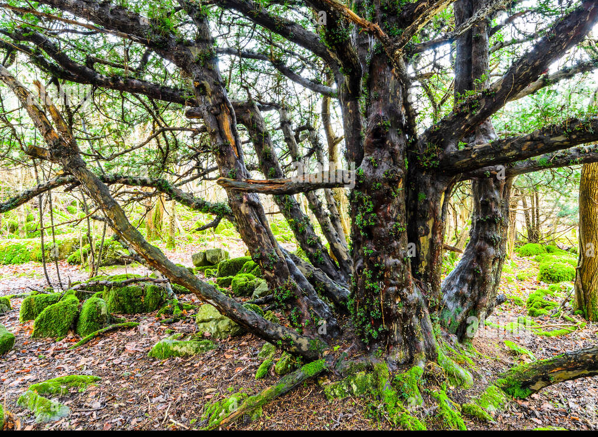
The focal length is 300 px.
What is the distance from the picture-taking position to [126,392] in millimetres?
4026

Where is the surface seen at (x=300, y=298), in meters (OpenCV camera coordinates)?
(0.05, 1.09, 4.26)

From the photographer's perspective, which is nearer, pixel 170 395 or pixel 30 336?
pixel 170 395

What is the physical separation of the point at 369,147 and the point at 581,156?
2.18 meters

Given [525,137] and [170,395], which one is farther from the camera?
[170,395]

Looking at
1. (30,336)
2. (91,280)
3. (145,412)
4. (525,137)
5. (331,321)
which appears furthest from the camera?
(91,280)

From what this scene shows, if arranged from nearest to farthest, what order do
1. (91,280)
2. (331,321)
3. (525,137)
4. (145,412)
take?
(525,137), (145,412), (331,321), (91,280)

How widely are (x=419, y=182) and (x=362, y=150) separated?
0.86 meters

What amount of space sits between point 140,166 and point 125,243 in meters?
3.02

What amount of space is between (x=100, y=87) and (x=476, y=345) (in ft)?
21.9

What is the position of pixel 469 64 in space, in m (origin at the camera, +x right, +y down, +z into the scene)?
(2.41, -2.17, 3.95)

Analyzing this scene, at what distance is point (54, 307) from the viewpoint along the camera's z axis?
5.92m

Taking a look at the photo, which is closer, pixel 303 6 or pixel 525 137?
pixel 525 137

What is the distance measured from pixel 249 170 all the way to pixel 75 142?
233 cm

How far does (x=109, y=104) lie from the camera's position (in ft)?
17.9

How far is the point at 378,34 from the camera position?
103 inches

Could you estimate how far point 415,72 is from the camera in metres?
5.10

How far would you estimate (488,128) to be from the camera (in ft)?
12.8

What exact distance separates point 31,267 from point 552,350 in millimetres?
14234

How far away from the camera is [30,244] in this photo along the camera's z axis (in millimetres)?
12043

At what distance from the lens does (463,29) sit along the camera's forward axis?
104 inches

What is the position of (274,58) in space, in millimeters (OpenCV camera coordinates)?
(-379, -2623, 4851)
